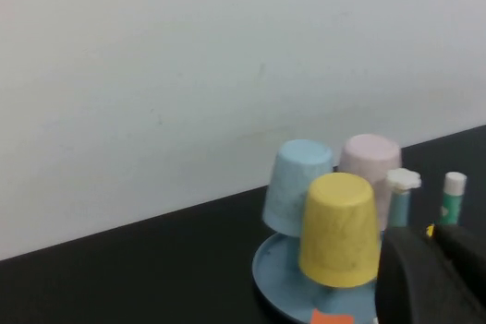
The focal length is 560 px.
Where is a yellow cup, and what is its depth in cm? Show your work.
Location: (338, 231)
Opposite edges: (336, 288), (345, 172)
Size in the image = sqrt((345 - 336)^2 + (288 - 172)^2) = 116 px
Real size: about 9.6 cm
Depth = focal length * real size / size in the image = 560 * 9.6 / 116 = 46.3 cm
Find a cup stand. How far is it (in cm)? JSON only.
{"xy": [276, 274], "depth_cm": 61.4}
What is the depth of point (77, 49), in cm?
60.8
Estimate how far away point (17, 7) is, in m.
0.564
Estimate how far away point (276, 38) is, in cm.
72.7
